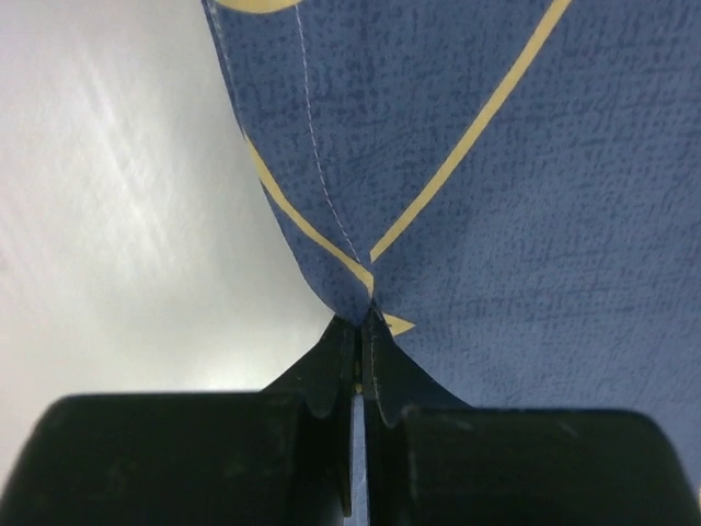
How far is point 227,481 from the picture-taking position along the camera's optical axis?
3.0cm

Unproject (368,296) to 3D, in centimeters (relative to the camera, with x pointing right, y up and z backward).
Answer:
(0.4, -1.0, -13.7)

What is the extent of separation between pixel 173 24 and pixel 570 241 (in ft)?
0.40

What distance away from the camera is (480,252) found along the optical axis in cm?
13.1

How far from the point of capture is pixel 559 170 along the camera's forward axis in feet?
0.39

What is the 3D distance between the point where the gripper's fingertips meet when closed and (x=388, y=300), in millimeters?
15

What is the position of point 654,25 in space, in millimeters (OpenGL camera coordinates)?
(71, 56, -101)

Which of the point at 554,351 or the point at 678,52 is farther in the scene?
the point at 554,351

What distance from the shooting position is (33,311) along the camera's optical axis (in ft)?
0.44

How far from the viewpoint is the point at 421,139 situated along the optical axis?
114 millimetres

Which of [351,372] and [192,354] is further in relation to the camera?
[192,354]

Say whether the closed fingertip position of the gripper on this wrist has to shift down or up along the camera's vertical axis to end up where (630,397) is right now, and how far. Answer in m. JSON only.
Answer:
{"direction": "down", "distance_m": 0.036}

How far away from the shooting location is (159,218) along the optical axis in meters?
0.12

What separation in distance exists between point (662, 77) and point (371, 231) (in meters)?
0.09

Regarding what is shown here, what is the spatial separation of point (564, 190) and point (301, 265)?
0.08 metres

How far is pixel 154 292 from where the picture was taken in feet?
0.43

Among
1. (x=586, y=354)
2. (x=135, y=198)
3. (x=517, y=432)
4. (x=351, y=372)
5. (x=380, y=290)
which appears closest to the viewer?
(x=517, y=432)

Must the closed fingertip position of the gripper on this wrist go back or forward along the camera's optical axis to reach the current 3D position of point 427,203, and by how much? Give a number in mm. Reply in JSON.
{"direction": "back", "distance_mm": 26}

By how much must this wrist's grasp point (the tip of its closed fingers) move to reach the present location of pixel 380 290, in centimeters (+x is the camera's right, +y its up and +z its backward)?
(0.7, 1.0, 1.1)

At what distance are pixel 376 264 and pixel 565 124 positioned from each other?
2.57 inches

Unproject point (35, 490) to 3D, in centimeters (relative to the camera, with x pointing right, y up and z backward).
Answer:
(-2.3, -1.6, -3.0)

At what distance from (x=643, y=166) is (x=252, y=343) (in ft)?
0.43

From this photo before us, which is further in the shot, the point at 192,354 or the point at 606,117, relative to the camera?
the point at 192,354

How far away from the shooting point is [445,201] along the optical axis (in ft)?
0.40

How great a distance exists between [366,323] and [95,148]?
0.281ft

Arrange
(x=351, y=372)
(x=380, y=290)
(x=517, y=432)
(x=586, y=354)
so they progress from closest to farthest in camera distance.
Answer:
(x=517, y=432) → (x=351, y=372) → (x=380, y=290) → (x=586, y=354)

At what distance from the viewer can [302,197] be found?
0.391 feet
